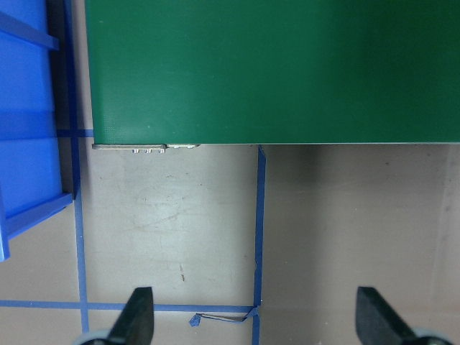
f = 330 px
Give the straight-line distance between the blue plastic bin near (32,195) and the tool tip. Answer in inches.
12.2 in.
